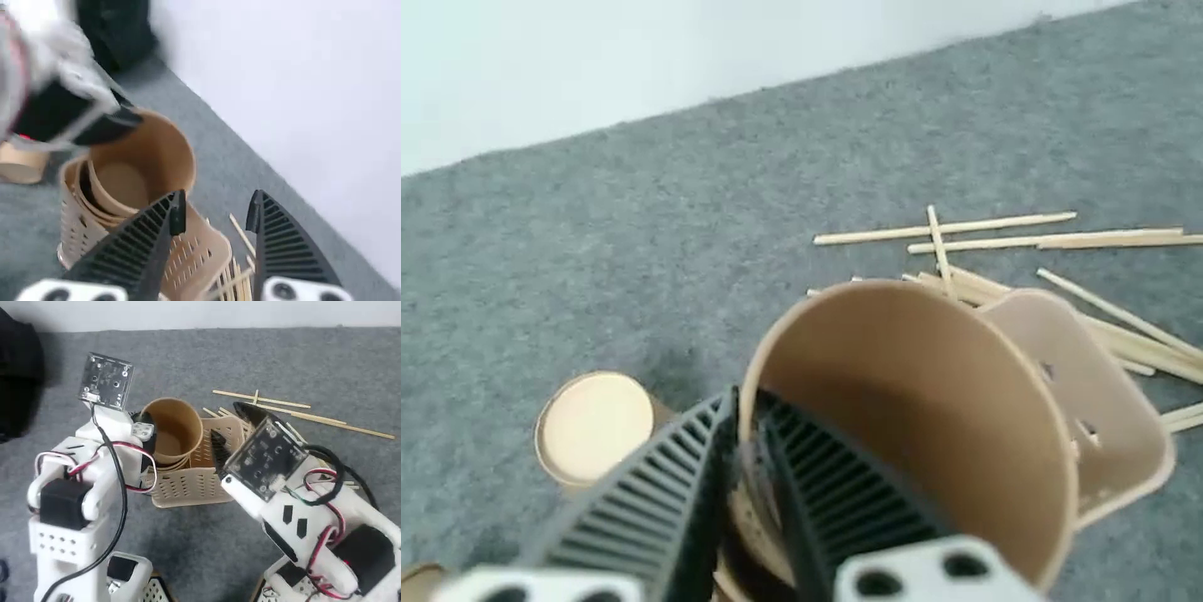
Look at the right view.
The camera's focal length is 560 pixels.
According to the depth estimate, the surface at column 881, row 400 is 16.7cm from the camera.
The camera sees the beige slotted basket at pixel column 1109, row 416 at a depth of 20.1cm.
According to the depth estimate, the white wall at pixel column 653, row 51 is 44.5cm from the camera.
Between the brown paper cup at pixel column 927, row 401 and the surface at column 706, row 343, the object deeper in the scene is the surface at column 706, row 343.
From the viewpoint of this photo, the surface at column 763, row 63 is 48.6cm away.
